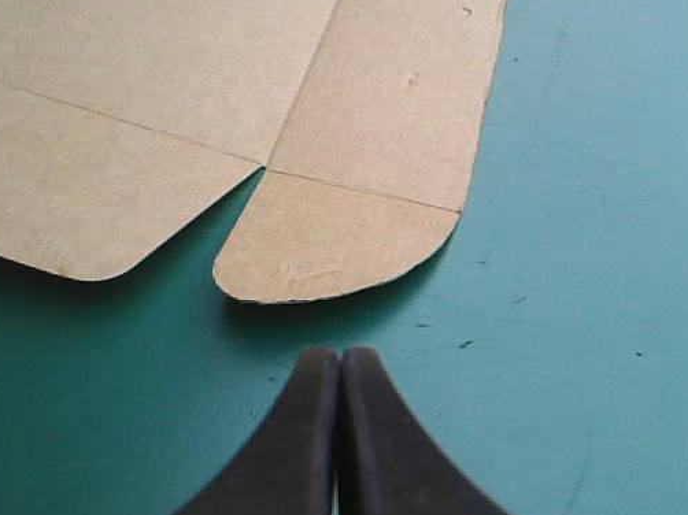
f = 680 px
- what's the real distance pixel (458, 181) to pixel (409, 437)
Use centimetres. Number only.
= 24.4
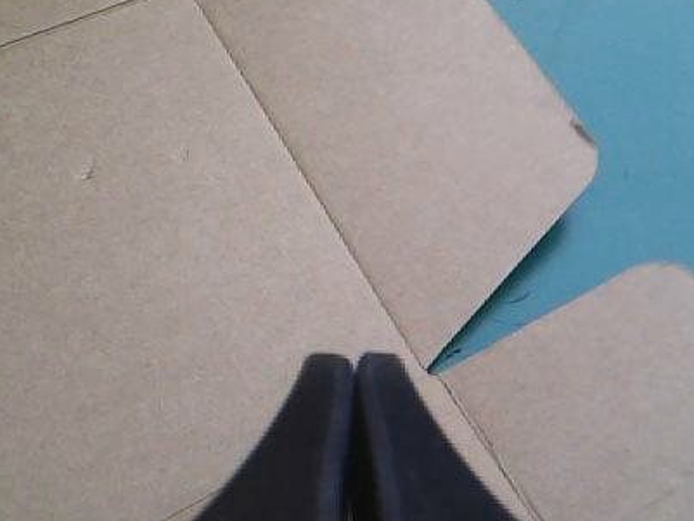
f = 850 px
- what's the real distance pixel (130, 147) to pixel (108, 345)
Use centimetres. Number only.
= 7.6
